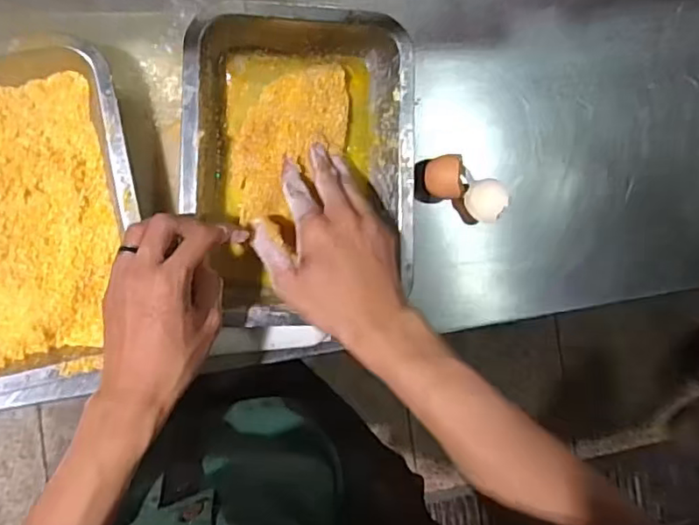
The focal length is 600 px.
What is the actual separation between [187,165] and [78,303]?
140 millimetres

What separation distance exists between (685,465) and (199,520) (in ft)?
5.540

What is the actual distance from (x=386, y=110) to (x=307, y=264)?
6.56 inches

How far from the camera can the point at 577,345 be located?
1.577 m

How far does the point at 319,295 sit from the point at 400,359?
0.073m

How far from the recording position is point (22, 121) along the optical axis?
464 mm

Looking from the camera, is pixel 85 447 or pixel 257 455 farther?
pixel 257 455

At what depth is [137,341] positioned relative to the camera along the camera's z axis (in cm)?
40.4

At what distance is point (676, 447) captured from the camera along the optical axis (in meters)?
1.681

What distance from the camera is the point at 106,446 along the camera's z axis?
379 millimetres

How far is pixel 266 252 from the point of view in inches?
18.19

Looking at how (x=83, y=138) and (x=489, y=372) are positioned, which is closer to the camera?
(x=83, y=138)

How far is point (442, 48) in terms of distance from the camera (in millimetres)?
574

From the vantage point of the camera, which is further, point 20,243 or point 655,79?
point 655,79

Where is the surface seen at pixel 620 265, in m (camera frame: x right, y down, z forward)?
(0.266, -0.001, 0.626)

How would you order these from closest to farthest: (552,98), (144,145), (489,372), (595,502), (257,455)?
(595,502)
(257,455)
(144,145)
(552,98)
(489,372)

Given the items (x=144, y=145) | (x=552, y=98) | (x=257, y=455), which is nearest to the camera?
(x=257, y=455)

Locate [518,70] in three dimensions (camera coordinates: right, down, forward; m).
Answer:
(0.166, -0.192, 0.593)

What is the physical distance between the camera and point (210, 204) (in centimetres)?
49.0

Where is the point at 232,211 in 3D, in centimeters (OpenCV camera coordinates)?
(-10.3, -4.5, 51.0)

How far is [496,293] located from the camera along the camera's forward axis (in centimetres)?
63.9

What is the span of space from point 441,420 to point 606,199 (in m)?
0.331

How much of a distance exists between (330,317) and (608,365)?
4.442 feet
